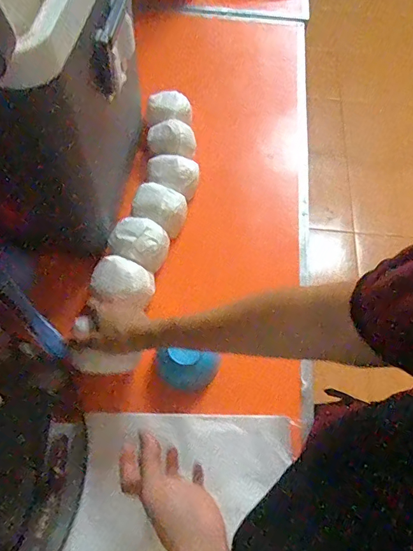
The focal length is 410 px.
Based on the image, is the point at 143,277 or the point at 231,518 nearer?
the point at 231,518

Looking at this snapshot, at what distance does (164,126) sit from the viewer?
2.306 ft

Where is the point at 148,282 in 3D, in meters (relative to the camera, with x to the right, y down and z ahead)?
(-0.084, 0.010, 0.596)

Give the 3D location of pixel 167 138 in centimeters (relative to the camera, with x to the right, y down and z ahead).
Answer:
(-6.7, -23.6, 71.1)

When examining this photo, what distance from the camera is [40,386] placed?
51.8 centimetres

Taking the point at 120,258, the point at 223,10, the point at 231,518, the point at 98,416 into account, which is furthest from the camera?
the point at 223,10

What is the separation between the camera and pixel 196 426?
52.4 cm

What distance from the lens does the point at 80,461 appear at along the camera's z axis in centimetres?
49.5

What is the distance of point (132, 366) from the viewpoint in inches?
22.67

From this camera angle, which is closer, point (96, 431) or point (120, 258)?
point (96, 431)

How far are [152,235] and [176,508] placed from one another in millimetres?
374

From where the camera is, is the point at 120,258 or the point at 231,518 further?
the point at 120,258

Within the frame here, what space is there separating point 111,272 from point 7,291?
138mm

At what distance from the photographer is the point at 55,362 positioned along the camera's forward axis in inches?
21.31

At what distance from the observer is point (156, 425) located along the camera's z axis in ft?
1.719

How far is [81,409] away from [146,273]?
0.661ft

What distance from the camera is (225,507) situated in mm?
482

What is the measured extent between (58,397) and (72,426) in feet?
0.131

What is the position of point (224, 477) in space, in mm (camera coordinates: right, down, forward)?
(21, 245, 498)

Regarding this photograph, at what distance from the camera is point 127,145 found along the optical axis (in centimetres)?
63.2

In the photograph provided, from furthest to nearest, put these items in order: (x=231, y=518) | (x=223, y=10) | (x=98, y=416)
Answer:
(x=223, y=10) → (x=98, y=416) → (x=231, y=518)

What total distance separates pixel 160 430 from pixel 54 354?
172 mm

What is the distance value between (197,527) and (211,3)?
3.580 feet
